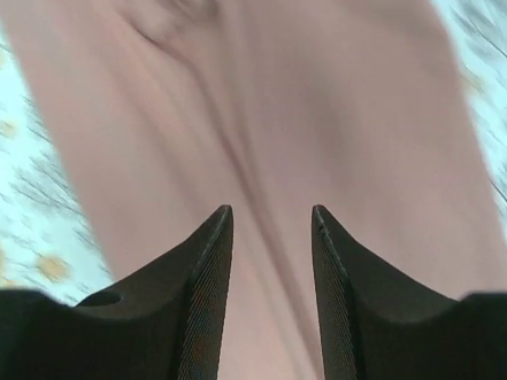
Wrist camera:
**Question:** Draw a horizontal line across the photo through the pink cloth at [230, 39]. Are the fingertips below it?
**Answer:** Yes.

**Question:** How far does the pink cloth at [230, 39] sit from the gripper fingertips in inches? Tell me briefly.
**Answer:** About 5.1 inches straight-line.

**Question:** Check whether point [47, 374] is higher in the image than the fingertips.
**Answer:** No.

